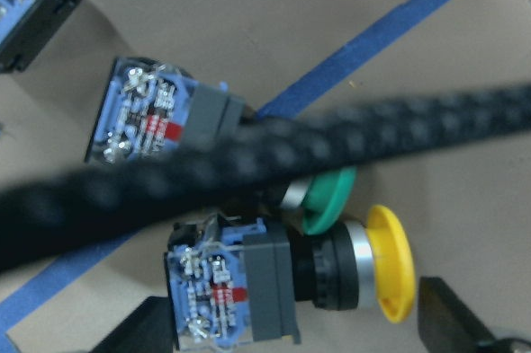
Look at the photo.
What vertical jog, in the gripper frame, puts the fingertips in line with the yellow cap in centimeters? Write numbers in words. up three centimetres
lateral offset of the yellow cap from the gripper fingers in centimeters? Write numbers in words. right three centimetres
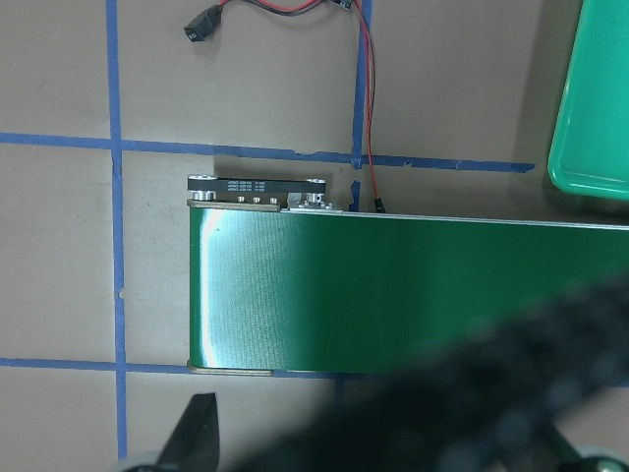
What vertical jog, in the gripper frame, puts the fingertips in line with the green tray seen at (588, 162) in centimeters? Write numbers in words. up ten centimetres
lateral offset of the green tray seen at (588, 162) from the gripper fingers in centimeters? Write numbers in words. right twenty-seven centimetres
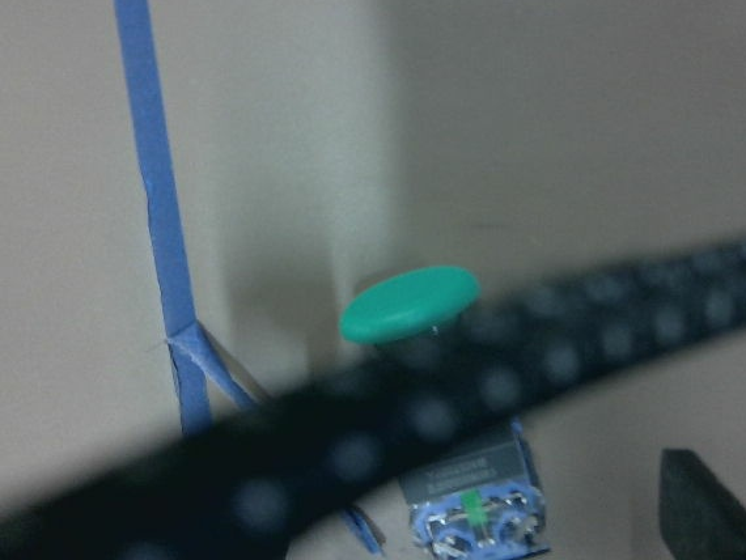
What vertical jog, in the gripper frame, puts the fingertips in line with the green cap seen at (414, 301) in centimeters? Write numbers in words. up four centimetres
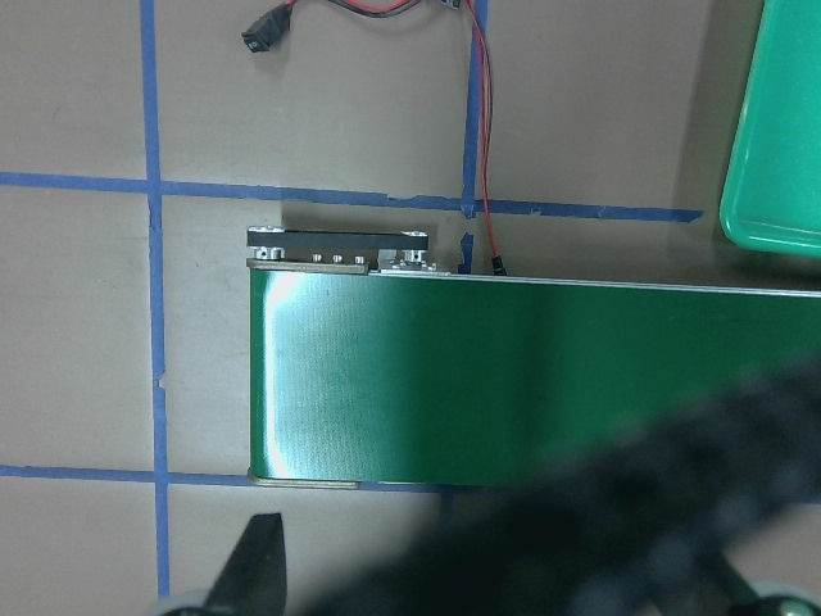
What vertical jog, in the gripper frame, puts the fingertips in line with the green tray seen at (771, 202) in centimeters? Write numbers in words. up eleven centimetres
